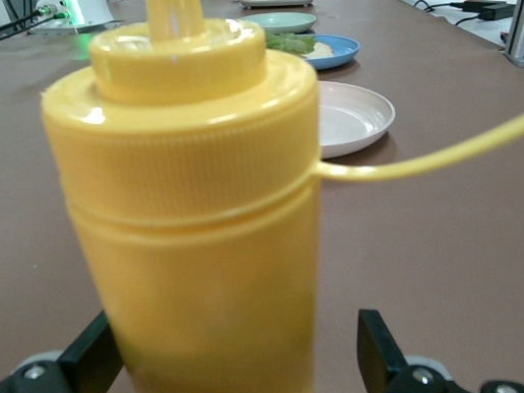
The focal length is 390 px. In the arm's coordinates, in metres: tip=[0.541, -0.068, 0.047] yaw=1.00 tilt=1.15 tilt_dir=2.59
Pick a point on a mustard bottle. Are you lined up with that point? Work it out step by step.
Mustard bottle: at (184, 137)
Where the gripper would land if it went straight down: (255, 390)
Gap right in the picture ≈ 0.000 m
Gap up in the picture ≈ -0.044 m, after correcting for the viewing angle (in raw pixels, the point is above the landing spot)
Picture right, in the arm's axes = (cos(yaw), sin(yaw)) = (cos(1.00), sin(1.00)) = (0.540, 0.841)
Picture up, in the arm's axes = (-sin(yaw), cos(yaw)) = (-0.841, 0.540)
Move = gap right × picture right + gap up × picture up = 0.000 × (0.540, 0.841) + (-0.044) × (-0.841, 0.540) = (0.037, -0.024) m
New position = tip + move = (0.541, -0.068) + (0.037, -0.024) = (0.578, -0.092) m
Distance to move = √(0.037² + (-0.024)²) = 0.044 m
Lined up (within 0.02 m)? 0.044 ≥ 0.02, so no
